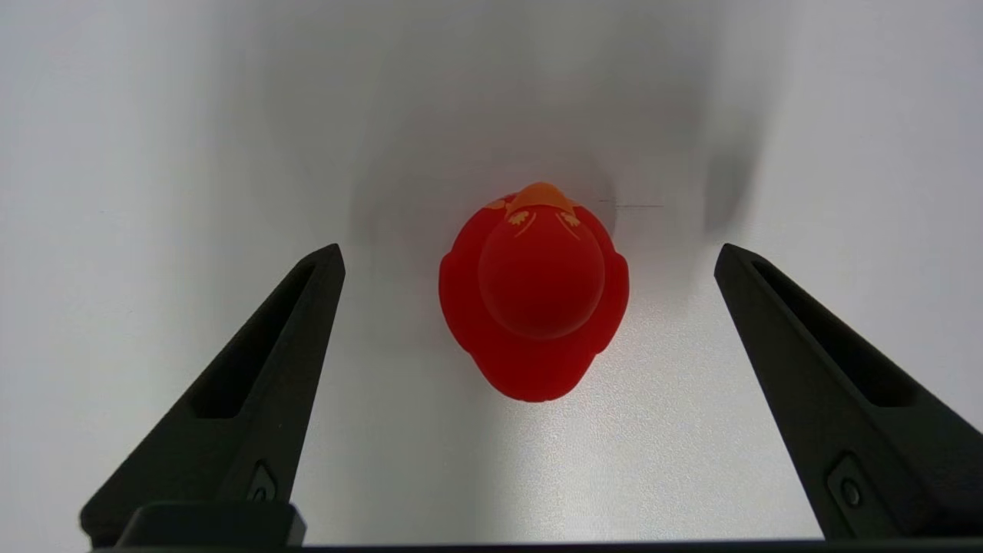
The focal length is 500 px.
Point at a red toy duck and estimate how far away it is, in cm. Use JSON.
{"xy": [534, 269], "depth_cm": 9.9}
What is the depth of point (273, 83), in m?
0.124
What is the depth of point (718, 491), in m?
0.157
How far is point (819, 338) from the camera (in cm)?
9.0
